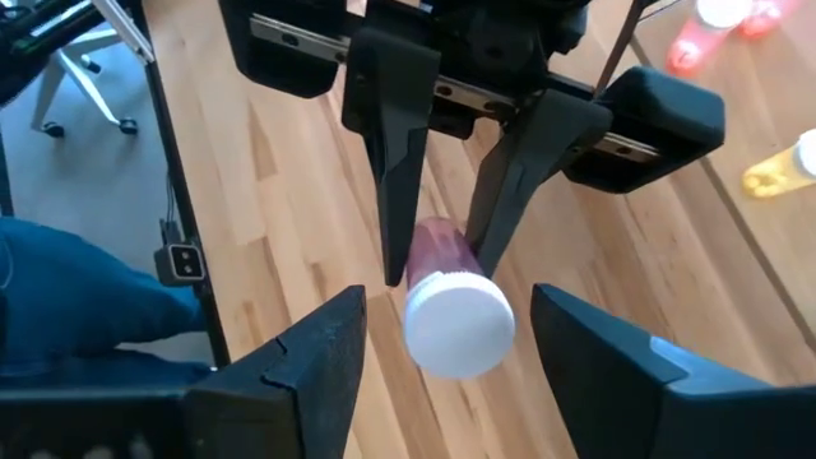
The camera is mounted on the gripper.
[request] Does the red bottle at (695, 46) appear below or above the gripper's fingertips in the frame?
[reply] above
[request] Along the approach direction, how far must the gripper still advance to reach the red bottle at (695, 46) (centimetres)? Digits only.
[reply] 19.4
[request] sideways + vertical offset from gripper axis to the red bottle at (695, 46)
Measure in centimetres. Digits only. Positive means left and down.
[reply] -17.0, -7.4
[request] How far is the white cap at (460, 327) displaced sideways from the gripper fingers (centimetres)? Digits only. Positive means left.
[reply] -0.1
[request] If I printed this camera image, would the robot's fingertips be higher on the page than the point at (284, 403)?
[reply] yes
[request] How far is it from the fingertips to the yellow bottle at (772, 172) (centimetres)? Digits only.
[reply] 26.2
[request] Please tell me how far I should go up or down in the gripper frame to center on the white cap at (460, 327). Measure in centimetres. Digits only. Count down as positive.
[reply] 0.6
